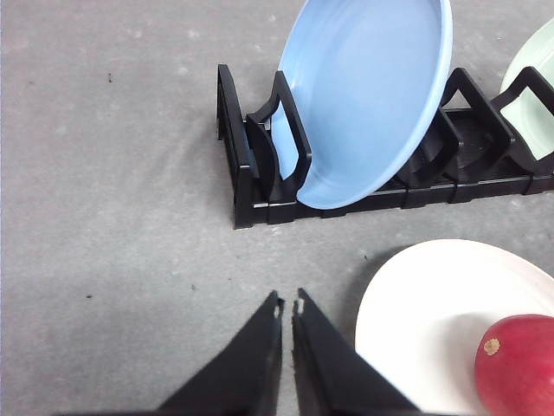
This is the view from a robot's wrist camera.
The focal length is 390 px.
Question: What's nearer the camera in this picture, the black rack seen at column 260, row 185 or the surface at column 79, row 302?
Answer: the surface at column 79, row 302

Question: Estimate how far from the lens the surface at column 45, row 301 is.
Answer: 27.8 cm

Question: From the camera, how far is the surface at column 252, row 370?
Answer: 8.0 cm

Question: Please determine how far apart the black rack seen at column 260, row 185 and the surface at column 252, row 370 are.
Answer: 27.1 cm

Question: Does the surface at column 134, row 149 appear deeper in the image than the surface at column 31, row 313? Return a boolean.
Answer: true

